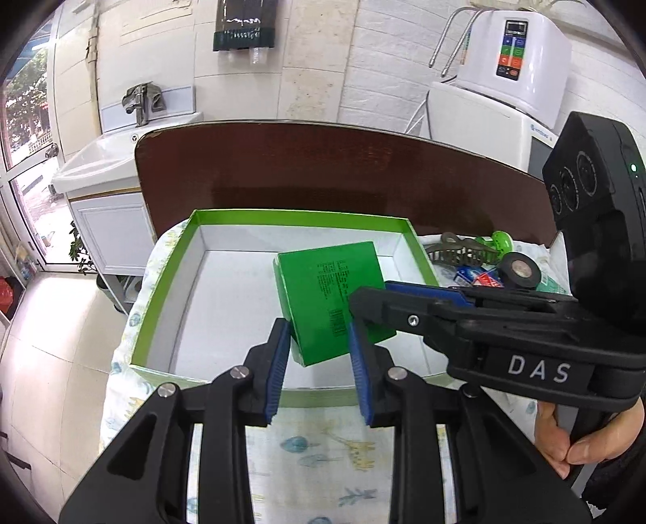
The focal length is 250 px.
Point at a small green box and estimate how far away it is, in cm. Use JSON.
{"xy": [315, 281], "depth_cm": 12.7}
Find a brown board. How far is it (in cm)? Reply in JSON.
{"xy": [214, 164], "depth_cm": 25.9}
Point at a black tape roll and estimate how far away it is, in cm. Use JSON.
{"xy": [519, 271], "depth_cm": 26.6}
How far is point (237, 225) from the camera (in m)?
0.28
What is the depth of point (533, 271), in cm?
26.1
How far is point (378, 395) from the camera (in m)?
0.07
